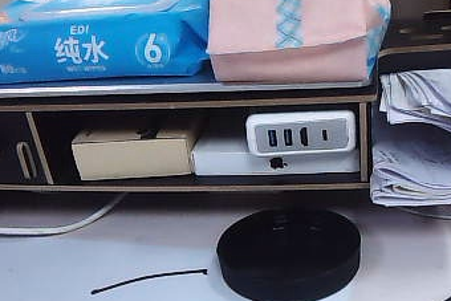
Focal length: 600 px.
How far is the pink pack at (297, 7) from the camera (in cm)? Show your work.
Real size ≈ 12.8 cm
Opposite edges: (210, 7), (389, 7)
Size in the image = 389 - 210 = 179 px
Depth = focal length · real size / size in the image = 600 · 12.8 / 179 = 42.9 cm
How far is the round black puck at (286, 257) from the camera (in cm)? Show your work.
Real size ≈ 9.6 cm
Opposite edges: (218, 257), (358, 257)
Size in the image = 358 - 218 = 140 px
Depth = focal length · real size / size in the image = 600 · 9.6 / 140 = 41.1 cm
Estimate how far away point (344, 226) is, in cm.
43.1
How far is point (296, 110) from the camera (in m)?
0.426
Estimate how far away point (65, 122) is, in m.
0.468
